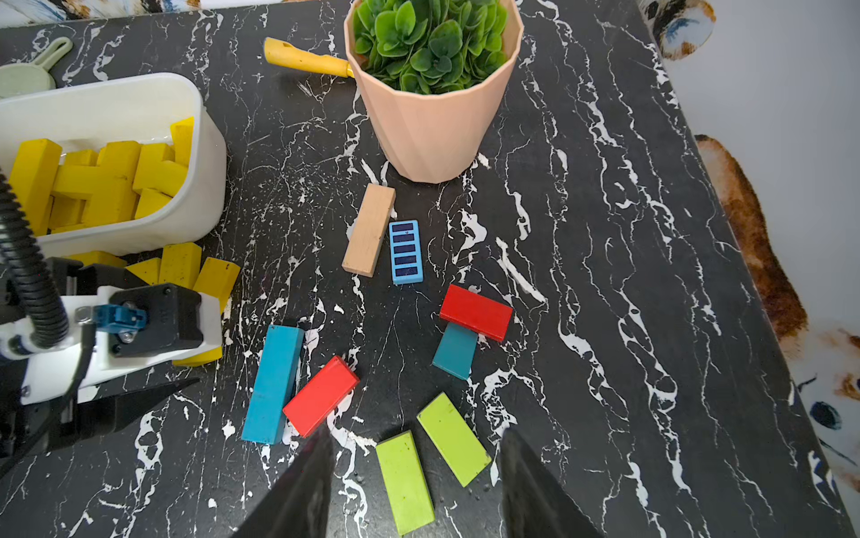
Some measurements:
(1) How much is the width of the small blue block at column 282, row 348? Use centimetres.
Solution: About 3 centimetres.
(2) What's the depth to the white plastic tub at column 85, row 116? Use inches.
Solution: It's about 13 inches away.
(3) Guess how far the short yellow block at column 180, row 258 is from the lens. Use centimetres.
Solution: The depth is 30 centimetres.
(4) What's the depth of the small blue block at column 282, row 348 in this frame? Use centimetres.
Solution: Maybe 27 centimetres.
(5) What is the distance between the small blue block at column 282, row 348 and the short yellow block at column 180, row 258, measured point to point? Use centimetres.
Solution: About 14 centimetres.
